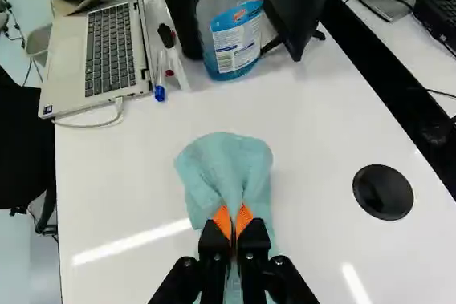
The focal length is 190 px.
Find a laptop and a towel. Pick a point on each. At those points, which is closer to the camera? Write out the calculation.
Laptop: at (99, 63), depth ≈ 40.2 cm
Towel: at (222, 168), depth ≈ 20.2 cm
Depths: 20.2 < 40.2
Answer: towel
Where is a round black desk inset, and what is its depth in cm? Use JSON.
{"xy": [383, 192], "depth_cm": 29.5}
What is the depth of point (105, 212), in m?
0.31
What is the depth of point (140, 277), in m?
0.27
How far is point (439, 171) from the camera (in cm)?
32.6
